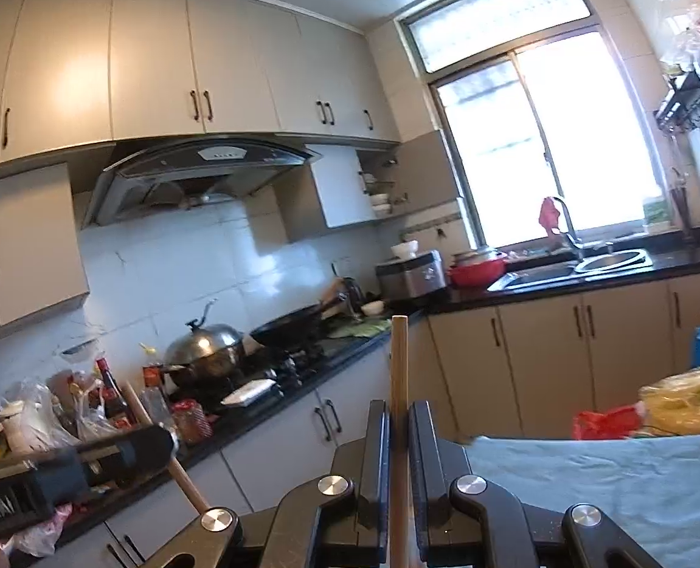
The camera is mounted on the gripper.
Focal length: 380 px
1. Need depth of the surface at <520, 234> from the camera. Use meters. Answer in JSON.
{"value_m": 1.998}
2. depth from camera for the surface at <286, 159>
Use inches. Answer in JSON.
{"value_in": 53.9}
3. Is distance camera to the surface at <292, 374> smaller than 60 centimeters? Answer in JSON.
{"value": false}
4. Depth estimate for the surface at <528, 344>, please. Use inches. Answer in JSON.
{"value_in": 56.4}
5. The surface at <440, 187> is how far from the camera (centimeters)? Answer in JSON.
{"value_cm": 209.5}
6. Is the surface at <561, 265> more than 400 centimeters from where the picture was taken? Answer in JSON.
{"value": false}
